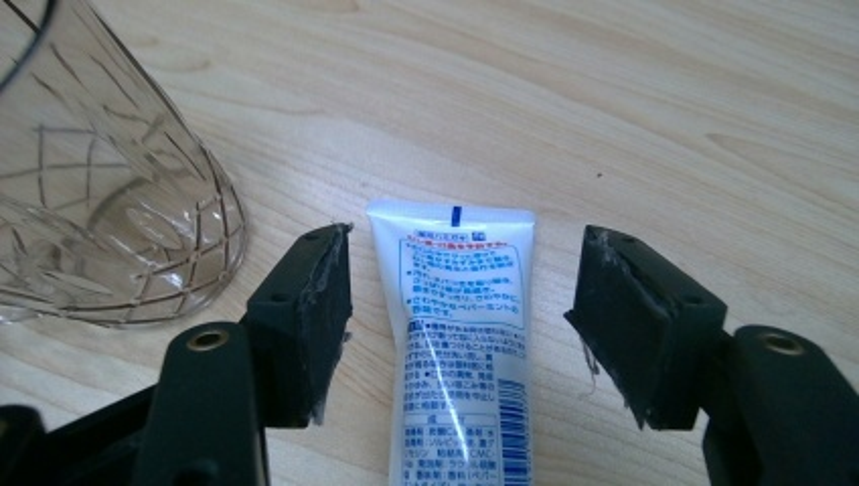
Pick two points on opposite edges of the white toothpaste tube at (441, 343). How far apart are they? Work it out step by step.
Actual size ≈ 4.2 cm
Endpoints: (396, 343), (527, 343)
Apparent size = 527 - 396 = 131 px
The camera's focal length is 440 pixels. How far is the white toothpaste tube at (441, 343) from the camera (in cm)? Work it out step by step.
Depth = focal length × actual size / apparent size = 440 × 4.2 / 131 = 14.1 cm
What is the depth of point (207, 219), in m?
0.141
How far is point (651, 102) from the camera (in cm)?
19.2
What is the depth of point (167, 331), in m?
0.160
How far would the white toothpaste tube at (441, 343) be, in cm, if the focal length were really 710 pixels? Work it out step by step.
Depth = focal length × actual size / apparent size = 710 × 4.2 / 131 = 22.8 cm
